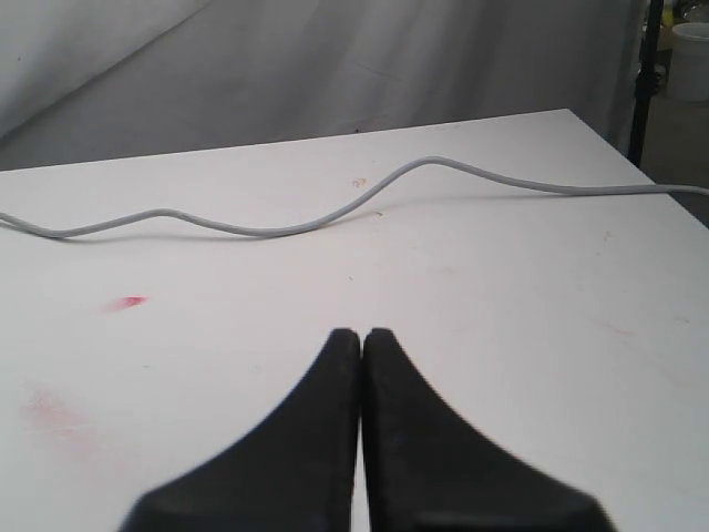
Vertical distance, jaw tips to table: 175 mm.
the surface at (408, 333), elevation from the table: 0 mm.
